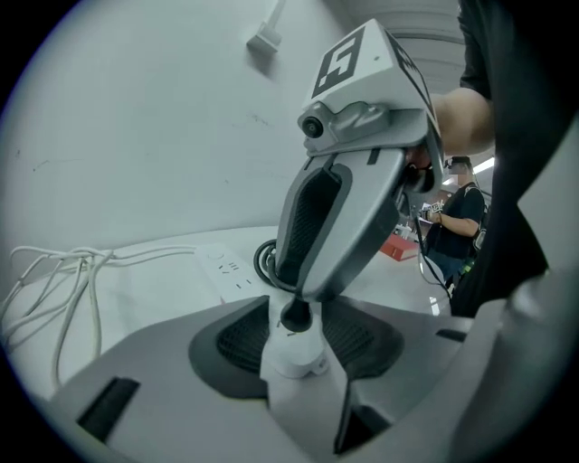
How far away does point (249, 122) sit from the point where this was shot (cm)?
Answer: 30.3
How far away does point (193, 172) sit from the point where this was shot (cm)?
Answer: 25.3
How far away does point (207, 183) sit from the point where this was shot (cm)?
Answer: 28.8
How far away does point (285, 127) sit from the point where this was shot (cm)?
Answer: 39.5
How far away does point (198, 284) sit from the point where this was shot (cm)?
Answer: 15.5
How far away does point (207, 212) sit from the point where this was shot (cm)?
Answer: 31.0
